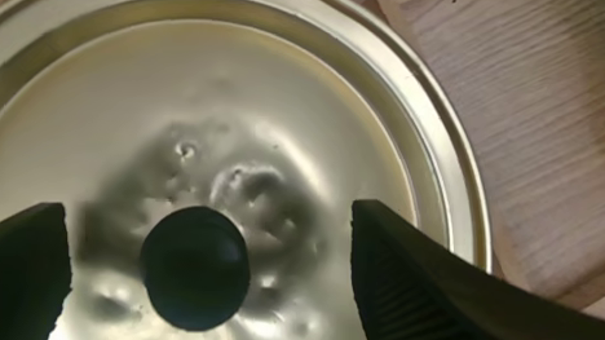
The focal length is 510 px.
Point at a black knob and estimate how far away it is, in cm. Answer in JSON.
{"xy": [194, 252], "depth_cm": 11.3}
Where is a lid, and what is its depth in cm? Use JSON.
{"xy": [148, 84], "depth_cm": 14.5}
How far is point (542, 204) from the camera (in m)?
0.224
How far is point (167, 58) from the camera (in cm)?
14.7
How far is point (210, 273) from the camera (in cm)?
11.3
